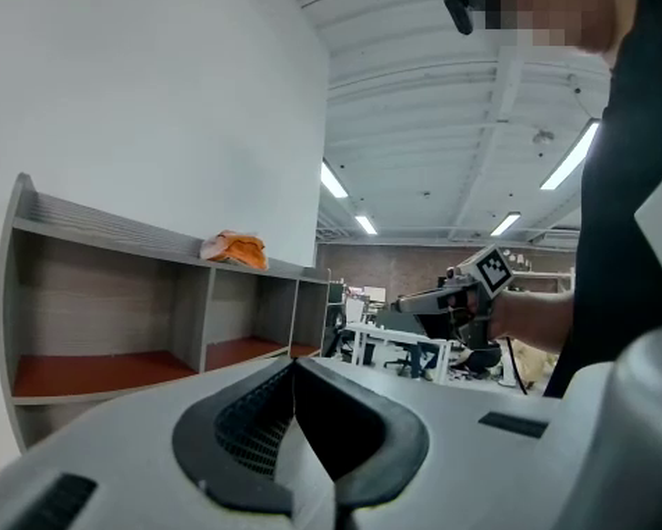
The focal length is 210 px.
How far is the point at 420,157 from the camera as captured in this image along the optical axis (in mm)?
2508

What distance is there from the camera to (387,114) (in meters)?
1.85

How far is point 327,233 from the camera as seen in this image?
513.5cm

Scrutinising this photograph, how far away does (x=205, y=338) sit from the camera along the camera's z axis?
0.34 metres

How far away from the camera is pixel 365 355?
3541 mm

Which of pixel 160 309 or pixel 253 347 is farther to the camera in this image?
pixel 253 347

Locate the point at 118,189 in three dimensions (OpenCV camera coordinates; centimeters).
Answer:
(-38.5, -13.8, 25.4)

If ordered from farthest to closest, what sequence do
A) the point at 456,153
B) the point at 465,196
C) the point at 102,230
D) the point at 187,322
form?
the point at 465,196 > the point at 456,153 > the point at 187,322 > the point at 102,230

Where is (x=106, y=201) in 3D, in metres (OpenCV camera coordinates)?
(-0.395, -0.113, 0.236)

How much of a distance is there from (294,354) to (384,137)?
2.44 metres

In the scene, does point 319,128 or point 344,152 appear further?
point 344,152

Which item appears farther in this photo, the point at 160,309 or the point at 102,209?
the point at 160,309

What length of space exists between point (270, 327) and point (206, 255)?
0.33m

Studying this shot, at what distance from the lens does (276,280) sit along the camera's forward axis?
657mm

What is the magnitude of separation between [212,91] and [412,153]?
2620 millimetres

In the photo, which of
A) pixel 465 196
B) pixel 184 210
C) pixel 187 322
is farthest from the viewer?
pixel 465 196

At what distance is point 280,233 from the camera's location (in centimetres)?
75.2

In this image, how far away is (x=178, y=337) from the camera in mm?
356

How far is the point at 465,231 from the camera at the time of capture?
468.2 centimetres

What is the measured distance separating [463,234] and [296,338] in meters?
5.28

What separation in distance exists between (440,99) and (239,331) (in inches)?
92.52

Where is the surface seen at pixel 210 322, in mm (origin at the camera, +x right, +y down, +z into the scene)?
(-310, 156, 487)

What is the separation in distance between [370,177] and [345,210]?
138.2cm
